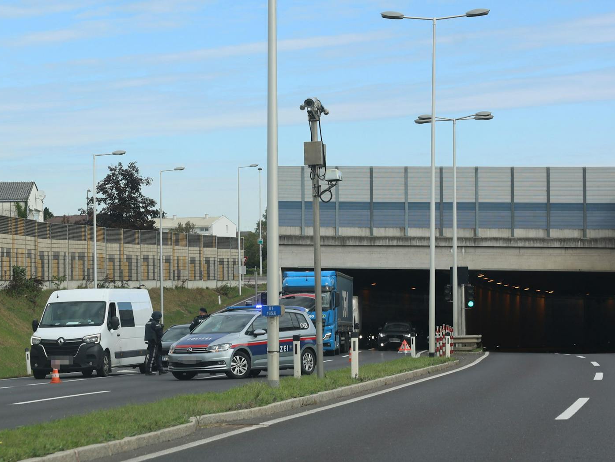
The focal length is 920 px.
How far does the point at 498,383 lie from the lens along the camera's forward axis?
1860 centimetres

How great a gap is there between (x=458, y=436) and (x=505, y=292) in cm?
6500

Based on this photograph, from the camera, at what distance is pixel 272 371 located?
15.1m

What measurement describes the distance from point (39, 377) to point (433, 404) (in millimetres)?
14679

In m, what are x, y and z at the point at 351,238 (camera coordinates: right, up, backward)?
(2.40, -0.43, -50.06)

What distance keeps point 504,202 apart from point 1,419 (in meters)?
39.8

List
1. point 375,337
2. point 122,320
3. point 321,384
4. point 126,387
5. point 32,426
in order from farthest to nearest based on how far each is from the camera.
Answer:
1. point 375,337
2. point 122,320
3. point 126,387
4. point 321,384
5. point 32,426

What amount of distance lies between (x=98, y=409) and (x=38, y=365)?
11313 mm

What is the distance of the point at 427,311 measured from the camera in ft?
232

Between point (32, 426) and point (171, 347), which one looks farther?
point (171, 347)

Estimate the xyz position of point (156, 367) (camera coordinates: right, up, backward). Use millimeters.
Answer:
(-4377, -3967, -26851)

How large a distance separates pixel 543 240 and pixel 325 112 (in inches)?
1305

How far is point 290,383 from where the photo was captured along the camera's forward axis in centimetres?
1576

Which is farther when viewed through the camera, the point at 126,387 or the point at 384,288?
the point at 384,288

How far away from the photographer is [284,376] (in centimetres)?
2256

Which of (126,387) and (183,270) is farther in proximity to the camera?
(183,270)

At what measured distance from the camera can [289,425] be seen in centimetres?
1160

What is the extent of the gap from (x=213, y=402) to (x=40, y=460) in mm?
4631

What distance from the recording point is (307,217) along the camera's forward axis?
50.9 m

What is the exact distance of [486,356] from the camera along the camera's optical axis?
33012 millimetres

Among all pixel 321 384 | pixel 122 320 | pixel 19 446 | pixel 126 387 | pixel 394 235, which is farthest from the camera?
pixel 394 235

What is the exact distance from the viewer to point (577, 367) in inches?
963

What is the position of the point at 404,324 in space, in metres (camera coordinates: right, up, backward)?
(5.30, -5.11, -50.16)
